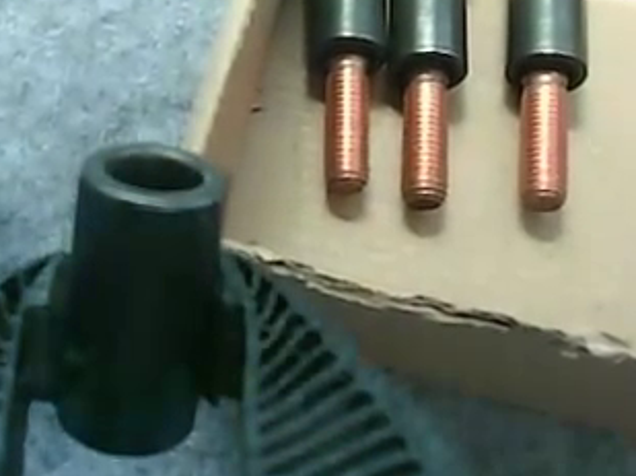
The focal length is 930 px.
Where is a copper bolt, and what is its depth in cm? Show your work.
Location: (544, 132)
Endpoints: (543, 73), (543, 211)
Span in the image = 211 - 73 = 138 px
Actual span ≈ 3.1 cm
Distance from the camera = focal length * actual span / span in the image = 930 * 3.1 / 138 = 20.9 cm
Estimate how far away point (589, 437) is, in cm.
18.0
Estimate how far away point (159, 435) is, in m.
0.114
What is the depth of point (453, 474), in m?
0.086
